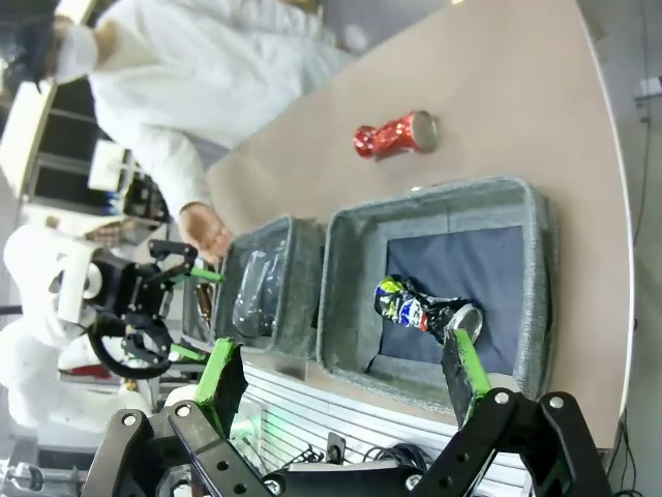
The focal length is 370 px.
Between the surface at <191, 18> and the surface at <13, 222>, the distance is 498 centimeters.
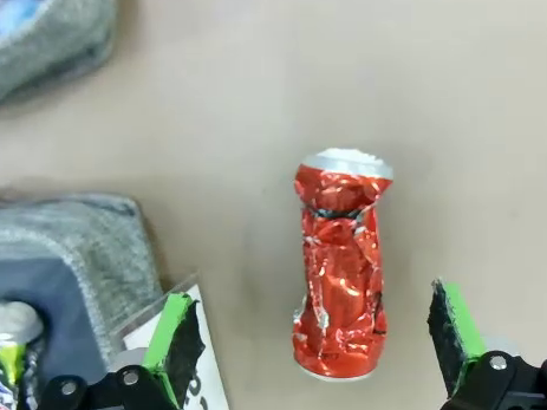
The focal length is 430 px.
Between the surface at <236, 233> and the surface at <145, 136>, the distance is 8 centimeters.
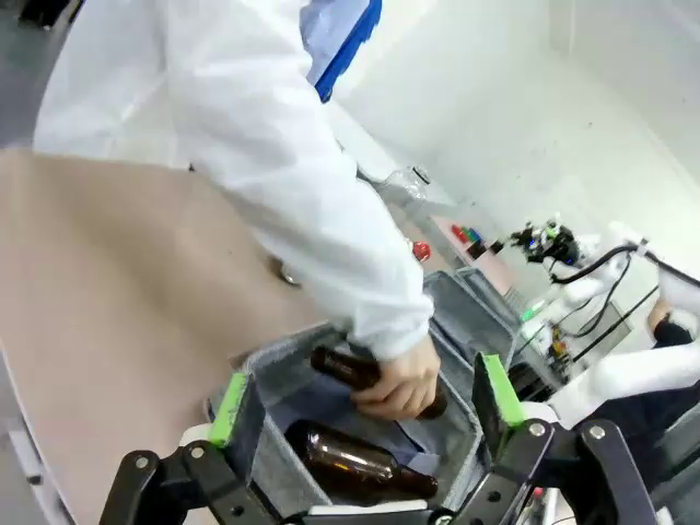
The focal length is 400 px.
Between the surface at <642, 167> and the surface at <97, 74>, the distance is 385 centimeters.
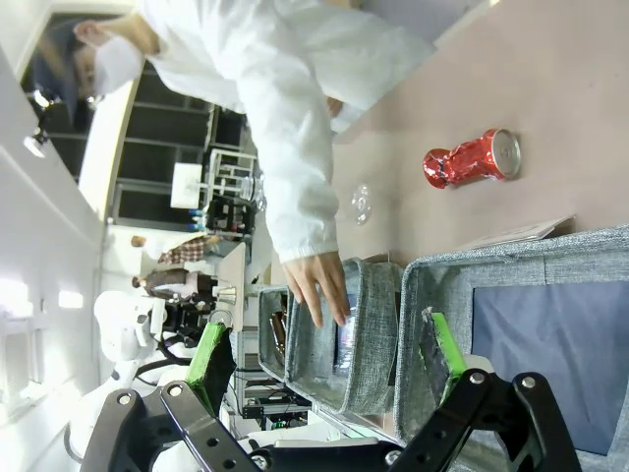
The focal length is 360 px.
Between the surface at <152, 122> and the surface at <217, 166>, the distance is 151 centimeters.
